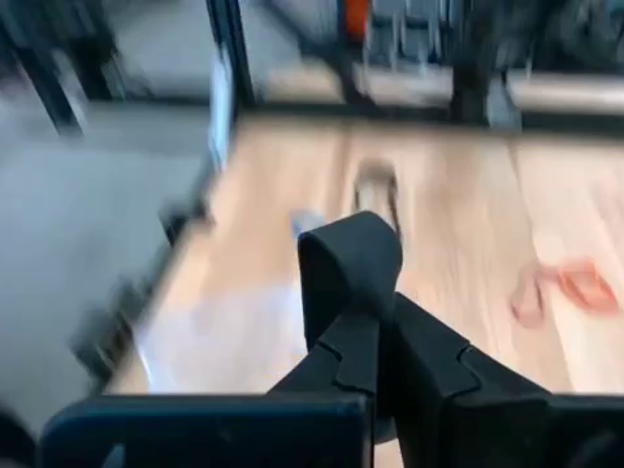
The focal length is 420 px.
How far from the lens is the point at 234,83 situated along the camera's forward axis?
64.0 cm

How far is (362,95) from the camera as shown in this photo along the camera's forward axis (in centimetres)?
67.0

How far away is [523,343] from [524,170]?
280 mm

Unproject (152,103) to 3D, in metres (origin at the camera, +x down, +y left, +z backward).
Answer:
(-0.214, 0.260, -0.704)

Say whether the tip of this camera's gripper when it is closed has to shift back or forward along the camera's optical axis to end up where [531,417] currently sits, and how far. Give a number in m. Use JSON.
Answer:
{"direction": "back", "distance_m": 0.072}

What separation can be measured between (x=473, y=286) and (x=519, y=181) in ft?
0.665

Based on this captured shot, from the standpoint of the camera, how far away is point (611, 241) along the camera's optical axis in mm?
480

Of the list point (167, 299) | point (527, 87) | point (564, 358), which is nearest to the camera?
point (564, 358)

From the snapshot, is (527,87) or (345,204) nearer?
(345,204)

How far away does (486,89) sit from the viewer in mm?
608

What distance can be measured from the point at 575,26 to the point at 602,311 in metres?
0.304

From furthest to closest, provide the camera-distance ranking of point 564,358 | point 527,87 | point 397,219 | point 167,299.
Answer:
point 527,87, point 397,219, point 167,299, point 564,358

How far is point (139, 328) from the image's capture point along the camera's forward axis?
1.426ft

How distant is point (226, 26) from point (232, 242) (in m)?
0.303

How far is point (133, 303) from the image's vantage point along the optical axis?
42.9 centimetres

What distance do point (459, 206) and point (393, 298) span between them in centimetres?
47.0

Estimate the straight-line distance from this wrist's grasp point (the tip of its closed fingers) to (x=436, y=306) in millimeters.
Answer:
350

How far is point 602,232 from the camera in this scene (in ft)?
1.609

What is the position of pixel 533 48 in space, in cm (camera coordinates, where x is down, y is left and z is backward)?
(-20.2, -24.2, -44.4)

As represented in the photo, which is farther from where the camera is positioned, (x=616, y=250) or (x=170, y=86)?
(x=170, y=86)

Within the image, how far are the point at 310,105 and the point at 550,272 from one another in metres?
0.432

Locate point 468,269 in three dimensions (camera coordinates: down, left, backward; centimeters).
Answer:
(4.0, -17.7, -46.4)

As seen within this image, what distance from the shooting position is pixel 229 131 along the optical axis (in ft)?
2.066

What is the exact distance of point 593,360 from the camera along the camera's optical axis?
0.382 meters

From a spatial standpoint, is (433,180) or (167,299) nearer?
(167,299)

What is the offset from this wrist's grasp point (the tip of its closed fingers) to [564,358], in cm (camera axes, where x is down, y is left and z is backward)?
(10.0, -22.5, -27.7)

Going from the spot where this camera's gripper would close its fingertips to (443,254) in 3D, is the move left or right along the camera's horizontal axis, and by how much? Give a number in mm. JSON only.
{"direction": "right", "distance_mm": 137}
